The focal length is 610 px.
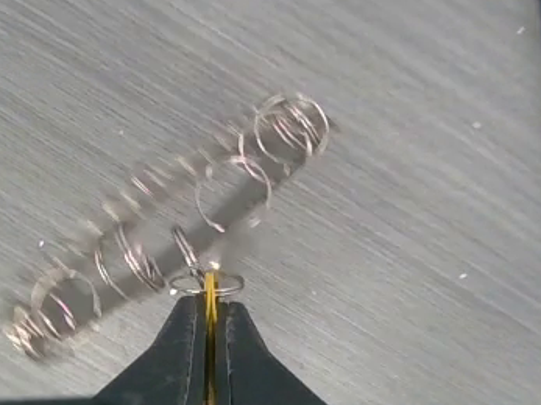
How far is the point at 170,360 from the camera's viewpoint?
0.318ft

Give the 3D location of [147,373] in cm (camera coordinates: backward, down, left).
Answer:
(-9.2, 2.6, 1.9)

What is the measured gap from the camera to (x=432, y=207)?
37.2cm

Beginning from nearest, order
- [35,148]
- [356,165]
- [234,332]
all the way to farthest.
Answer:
[234,332]
[35,148]
[356,165]

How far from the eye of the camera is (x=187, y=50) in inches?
13.98

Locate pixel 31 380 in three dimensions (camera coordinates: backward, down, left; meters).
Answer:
(-0.334, 0.102, 0.136)

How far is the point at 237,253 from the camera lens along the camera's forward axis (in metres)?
0.354

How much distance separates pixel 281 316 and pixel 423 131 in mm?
139

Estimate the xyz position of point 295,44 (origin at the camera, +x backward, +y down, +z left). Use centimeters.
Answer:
(-36.4, -9.2, -1.4)

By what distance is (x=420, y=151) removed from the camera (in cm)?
37.2

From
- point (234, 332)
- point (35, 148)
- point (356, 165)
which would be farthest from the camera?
point (356, 165)

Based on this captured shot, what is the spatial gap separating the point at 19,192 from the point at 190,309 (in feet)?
0.810

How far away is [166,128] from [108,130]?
0.108 ft

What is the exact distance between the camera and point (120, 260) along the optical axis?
34.4cm

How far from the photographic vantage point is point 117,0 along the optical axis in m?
0.351

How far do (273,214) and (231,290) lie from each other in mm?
51

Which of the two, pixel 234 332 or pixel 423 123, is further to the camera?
pixel 423 123

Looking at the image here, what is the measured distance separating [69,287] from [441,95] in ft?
0.808

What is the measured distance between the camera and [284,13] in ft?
1.194

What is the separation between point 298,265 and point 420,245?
0.074 meters

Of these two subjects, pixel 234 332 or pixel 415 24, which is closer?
pixel 234 332

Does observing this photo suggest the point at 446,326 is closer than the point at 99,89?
No

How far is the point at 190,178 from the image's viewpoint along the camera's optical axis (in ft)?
1.155
